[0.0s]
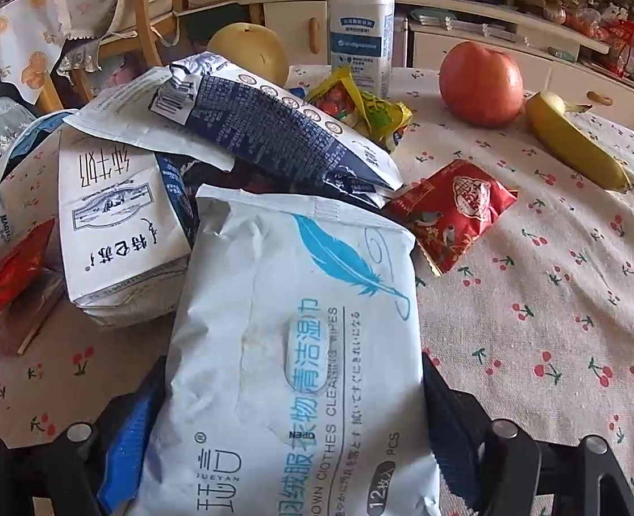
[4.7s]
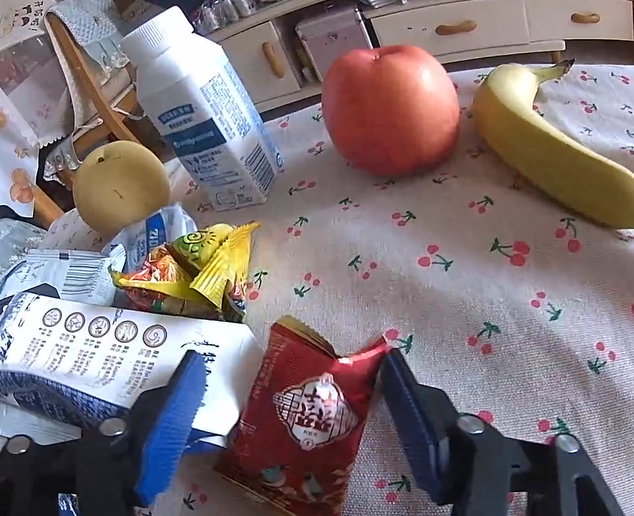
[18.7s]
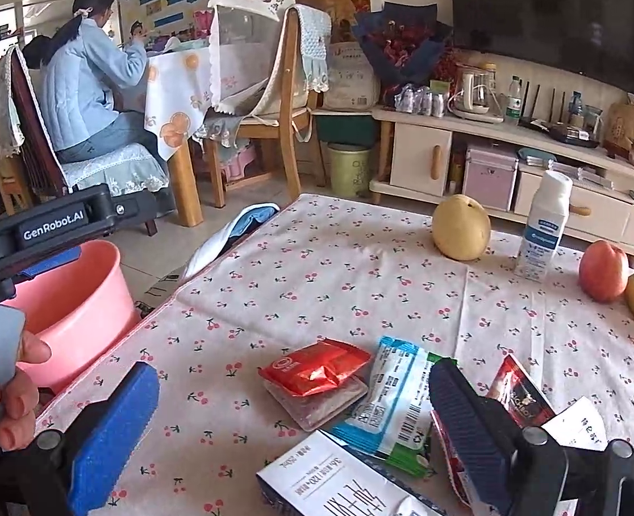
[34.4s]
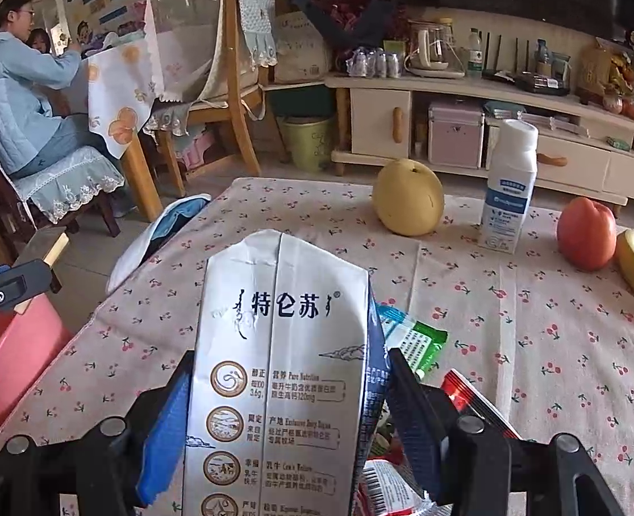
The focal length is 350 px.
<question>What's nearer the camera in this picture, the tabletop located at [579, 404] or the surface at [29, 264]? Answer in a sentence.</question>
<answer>When the tabletop located at [579, 404] and the surface at [29, 264] are compared by distance to the camera, the closer is the surface at [29, 264].</answer>
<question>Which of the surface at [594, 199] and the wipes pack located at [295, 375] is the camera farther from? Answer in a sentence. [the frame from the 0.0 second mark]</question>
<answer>Measured from the camera, the farther of the surface at [594, 199] and the wipes pack located at [295, 375] is the surface at [594, 199].</answer>
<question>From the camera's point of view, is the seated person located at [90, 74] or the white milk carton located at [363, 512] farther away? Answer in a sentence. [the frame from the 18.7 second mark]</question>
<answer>Ranking the white milk carton located at [363, 512] and the seated person located at [90, 74] by depth, the farther comes out as the seated person.</answer>
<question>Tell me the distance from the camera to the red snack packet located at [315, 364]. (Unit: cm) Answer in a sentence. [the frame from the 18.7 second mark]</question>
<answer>The depth at the red snack packet located at [315, 364] is 26.1 cm.</answer>
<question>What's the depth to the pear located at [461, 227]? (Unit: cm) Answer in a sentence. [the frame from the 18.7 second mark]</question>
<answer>The range from the camera to the pear located at [461, 227] is 40.1 cm.</answer>
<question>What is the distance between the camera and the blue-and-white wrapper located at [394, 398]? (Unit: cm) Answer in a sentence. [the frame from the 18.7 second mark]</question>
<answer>The depth of the blue-and-white wrapper located at [394, 398] is 23.8 cm.</answer>
